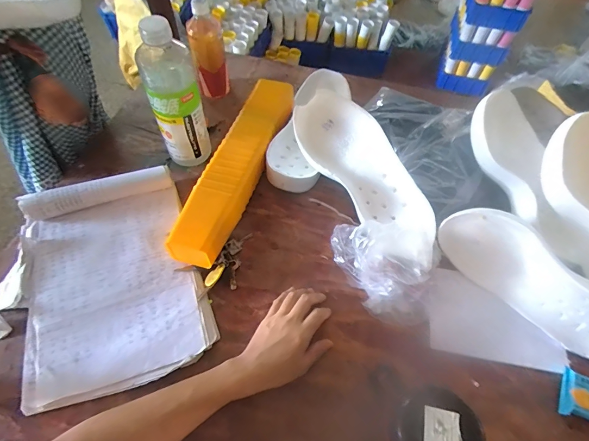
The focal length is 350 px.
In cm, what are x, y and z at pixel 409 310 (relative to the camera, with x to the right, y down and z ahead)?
(16.8, 13.1, 50.7)

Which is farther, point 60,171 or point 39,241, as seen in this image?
point 60,171

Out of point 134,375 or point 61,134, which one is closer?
point 134,375

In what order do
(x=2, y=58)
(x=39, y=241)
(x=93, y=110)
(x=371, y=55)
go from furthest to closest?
(x=371, y=55) → (x=93, y=110) → (x=39, y=241) → (x=2, y=58)

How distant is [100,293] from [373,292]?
384 mm

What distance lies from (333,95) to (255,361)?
41.9 cm

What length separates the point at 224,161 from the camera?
0.550m

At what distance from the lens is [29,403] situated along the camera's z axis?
0.418 metres

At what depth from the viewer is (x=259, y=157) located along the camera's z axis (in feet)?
1.902

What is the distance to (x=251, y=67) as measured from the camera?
79.9 centimetres

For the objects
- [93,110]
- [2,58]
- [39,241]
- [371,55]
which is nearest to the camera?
[2,58]

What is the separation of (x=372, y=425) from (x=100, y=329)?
376 mm

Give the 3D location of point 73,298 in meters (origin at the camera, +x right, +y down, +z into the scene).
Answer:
(-0.301, 0.107, 0.478)

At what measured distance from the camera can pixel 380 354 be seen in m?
0.485

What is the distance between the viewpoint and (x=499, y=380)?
46.3cm

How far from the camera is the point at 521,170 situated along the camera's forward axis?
60.9cm

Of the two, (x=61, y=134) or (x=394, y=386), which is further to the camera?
(x=61, y=134)

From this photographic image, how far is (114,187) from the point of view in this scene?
0.551m

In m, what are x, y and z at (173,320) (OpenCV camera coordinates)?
(-0.164, 0.136, 0.475)

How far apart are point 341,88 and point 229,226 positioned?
38.4 cm

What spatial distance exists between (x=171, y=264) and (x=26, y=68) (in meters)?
0.318

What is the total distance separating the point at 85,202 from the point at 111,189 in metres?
0.042

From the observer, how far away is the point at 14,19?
0.373 m
